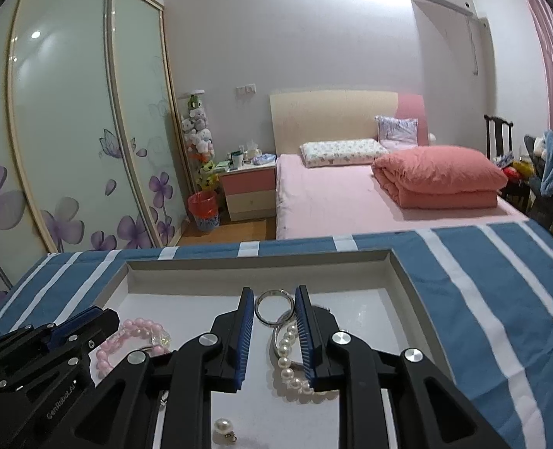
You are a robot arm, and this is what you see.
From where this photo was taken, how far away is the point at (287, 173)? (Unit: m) 1.607
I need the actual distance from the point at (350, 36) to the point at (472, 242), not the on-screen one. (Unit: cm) 218.1
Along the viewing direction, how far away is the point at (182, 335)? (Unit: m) 0.202
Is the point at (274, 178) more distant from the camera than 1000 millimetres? yes
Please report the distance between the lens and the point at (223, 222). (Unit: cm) 204.6
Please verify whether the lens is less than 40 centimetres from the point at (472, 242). yes
